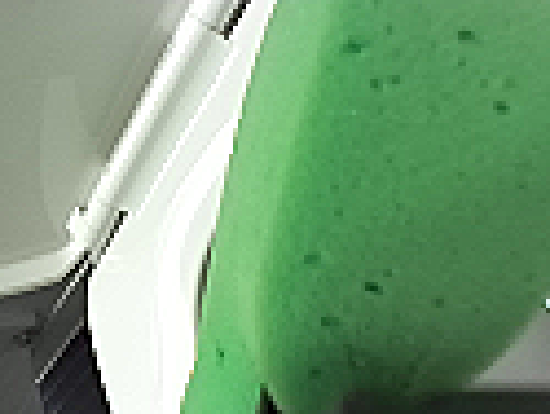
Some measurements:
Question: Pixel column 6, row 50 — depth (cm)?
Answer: 18.7

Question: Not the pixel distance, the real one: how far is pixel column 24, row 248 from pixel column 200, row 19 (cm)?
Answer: 19.5

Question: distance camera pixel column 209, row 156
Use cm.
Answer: 23.3

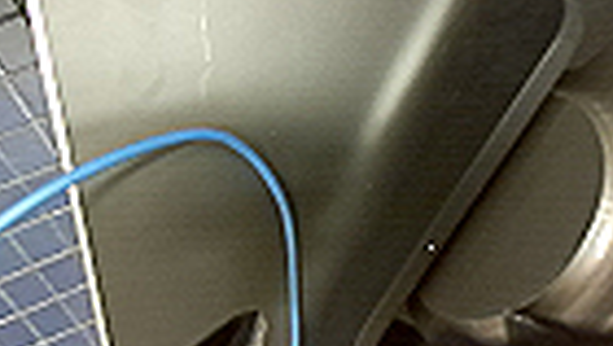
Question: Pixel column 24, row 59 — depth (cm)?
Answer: 42.6

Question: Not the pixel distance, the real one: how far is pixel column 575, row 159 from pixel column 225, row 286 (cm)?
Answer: 14.8

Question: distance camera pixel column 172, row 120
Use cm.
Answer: 15.9

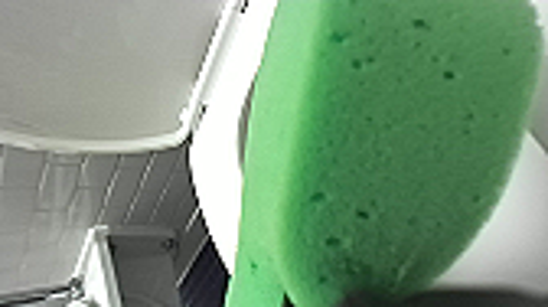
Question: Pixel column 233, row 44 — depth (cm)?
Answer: 37.6

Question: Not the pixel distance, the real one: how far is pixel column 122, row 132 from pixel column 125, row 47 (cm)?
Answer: 11.4

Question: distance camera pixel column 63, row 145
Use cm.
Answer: 36.7

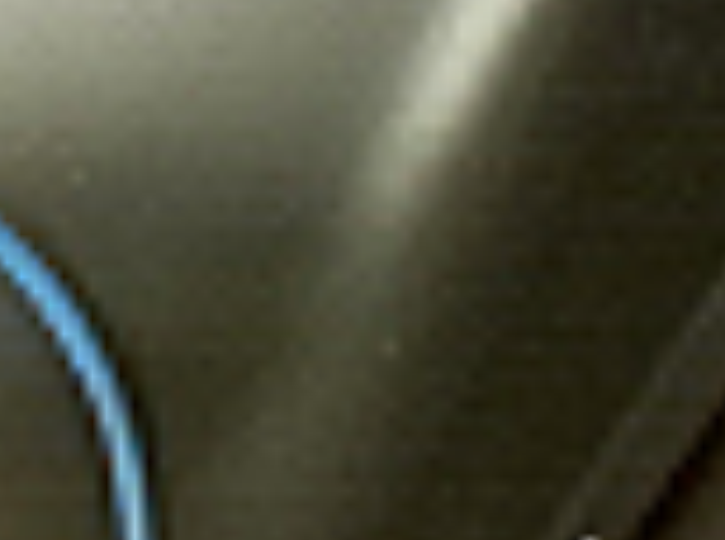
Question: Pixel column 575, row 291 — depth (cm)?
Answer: 16.8

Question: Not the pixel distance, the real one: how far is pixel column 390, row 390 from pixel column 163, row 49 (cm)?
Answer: 5.6

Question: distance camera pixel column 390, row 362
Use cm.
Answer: 17.9

